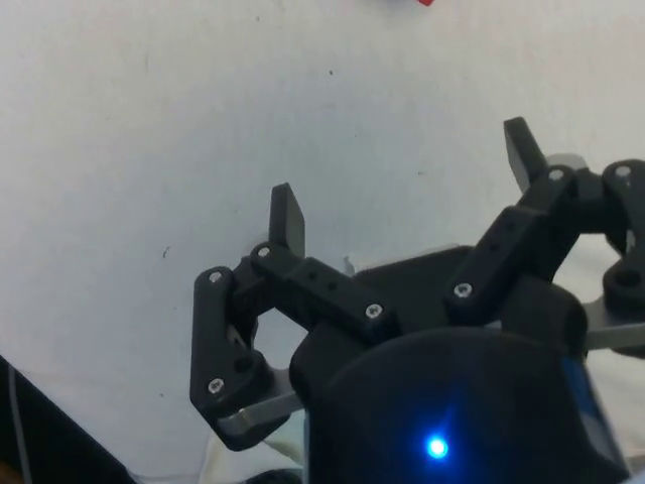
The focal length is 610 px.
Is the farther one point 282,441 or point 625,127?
point 282,441

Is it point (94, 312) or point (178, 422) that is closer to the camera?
point (94, 312)

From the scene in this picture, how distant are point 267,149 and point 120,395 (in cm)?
36.3

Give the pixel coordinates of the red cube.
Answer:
(425, 1)

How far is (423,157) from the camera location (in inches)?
18.00

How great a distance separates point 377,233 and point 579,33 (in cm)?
20.5

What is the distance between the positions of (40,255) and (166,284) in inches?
4.23

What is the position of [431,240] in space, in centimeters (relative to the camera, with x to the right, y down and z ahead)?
(9.0, -1.0, 51.1)

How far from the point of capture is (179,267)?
0.54 meters

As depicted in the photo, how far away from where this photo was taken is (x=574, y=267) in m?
0.53

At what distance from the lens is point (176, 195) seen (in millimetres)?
485

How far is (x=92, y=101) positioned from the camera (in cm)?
43.1

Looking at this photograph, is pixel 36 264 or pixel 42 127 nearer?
pixel 42 127

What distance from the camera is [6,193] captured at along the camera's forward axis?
0.49 m

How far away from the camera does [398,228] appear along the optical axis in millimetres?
503

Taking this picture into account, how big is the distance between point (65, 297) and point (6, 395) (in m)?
0.14

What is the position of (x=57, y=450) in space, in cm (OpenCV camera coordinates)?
(-28.3, 21.0, 65.7)

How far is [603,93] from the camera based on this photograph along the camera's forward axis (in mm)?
421
